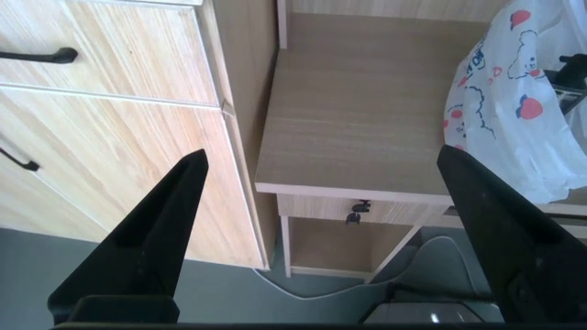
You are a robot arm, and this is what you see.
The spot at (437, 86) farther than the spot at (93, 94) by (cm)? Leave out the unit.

18.5

